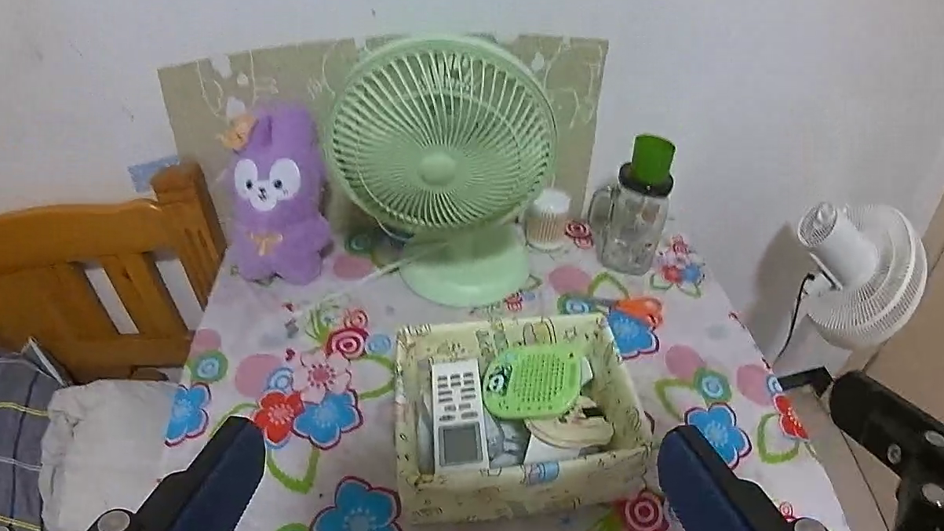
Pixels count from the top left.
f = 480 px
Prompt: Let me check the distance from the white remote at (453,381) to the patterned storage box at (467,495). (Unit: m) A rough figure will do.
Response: 0.12

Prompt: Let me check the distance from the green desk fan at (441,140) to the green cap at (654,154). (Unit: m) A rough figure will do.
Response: 0.28

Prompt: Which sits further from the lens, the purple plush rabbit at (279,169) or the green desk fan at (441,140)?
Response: purple plush rabbit

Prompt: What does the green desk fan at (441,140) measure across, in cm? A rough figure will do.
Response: 21

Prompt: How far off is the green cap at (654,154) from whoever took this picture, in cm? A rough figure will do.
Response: 53

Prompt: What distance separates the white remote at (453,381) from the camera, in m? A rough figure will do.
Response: 0.43

